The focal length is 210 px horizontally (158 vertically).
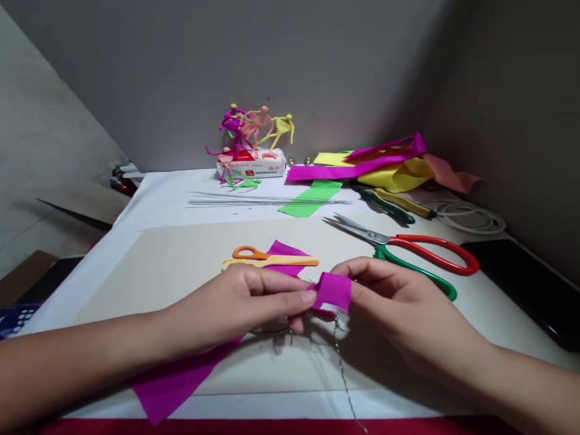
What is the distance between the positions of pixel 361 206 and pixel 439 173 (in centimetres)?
15.1

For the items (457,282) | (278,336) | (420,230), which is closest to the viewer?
(278,336)

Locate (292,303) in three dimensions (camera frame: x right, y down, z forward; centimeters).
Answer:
(0.1, 8.2, 15.2)

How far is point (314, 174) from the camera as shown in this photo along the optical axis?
48.3 cm

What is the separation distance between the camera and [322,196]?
1.488ft

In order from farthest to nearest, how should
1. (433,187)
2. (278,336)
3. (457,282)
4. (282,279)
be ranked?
1. (433,187)
2. (457,282)
3. (278,336)
4. (282,279)

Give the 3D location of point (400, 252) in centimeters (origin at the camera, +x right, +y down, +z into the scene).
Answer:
(15.7, 6.6, 30.3)

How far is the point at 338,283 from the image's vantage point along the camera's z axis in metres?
0.165

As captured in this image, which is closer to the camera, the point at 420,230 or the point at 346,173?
the point at 420,230

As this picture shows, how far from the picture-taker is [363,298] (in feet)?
0.514

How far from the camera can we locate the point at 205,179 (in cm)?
56.2

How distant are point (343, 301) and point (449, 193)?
421 millimetres

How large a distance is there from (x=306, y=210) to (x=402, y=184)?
212 millimetres

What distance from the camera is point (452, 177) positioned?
0.388m

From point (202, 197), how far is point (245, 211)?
140 mm

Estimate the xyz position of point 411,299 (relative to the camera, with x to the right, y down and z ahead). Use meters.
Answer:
(0.090, 0.081, 0.157)

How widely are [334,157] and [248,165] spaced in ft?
0.702

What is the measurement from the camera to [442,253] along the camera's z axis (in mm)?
294

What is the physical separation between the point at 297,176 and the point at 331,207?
0.141 m

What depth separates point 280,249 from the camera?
12.36 inches

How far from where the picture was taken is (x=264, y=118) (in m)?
0.449

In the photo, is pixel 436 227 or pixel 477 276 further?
pixel 436 227

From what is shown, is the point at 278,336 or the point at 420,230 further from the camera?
the point at 420,230
